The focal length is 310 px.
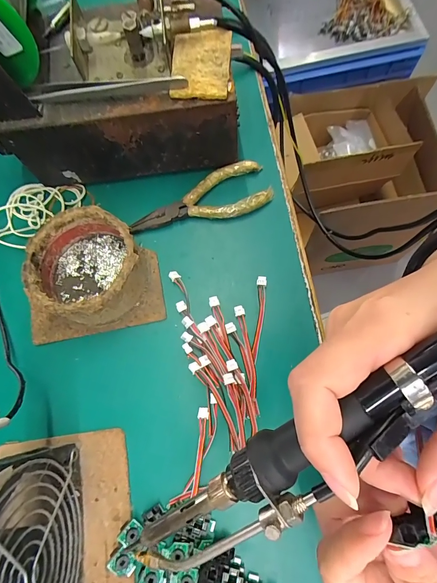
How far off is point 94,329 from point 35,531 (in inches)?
5.40

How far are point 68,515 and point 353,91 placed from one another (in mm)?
979

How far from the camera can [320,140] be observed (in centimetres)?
85.4

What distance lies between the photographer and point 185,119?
0.814ft

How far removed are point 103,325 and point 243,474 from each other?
18.4 centimetres

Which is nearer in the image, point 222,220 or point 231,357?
point 231,357

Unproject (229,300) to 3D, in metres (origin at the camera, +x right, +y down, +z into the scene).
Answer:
(0.009, 0.009, 0.262)

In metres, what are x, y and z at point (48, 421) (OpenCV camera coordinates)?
(-0.132, 0.102, 0.241)

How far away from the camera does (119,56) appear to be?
25.4 cm

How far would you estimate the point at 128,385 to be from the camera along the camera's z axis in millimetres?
248

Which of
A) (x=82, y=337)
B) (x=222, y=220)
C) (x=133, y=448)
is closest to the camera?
(x=133, y=448)

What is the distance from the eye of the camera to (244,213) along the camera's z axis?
284 millimetres

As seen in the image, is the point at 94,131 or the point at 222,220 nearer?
the point at 94,131

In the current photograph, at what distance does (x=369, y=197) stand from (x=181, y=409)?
0.905 metres

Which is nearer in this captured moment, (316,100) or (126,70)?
(126,70)

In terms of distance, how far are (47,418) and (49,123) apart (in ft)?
0.721

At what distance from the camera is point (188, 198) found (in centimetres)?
28.7

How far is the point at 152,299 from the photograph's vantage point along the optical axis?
0.265 metres

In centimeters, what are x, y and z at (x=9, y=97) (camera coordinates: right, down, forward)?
(-14.0, -12.8, 22.8)

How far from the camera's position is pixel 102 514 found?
21.6 centimetres

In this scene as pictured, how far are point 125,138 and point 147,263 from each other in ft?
0.320

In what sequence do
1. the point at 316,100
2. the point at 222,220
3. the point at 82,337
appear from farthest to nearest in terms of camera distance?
the point at 316,100
the point at 222,220
the point at 82,337

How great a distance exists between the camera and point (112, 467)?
0.738 ft
